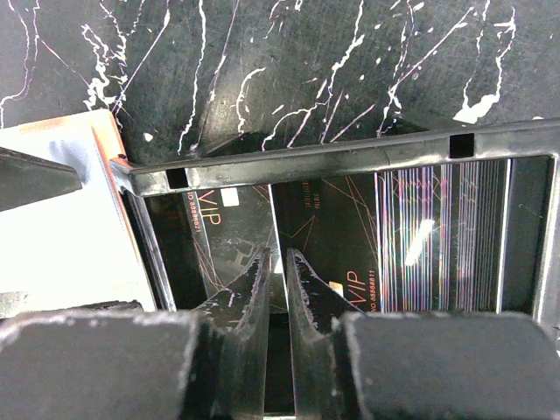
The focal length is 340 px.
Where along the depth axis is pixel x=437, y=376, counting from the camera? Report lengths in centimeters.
3.1 cm

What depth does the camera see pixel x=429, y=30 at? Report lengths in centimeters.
15.8 cm

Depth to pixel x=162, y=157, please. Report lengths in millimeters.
195 mm

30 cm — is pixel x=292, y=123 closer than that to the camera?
yes

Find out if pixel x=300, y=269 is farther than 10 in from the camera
no

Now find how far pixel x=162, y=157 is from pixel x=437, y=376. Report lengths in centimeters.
18.9 cm

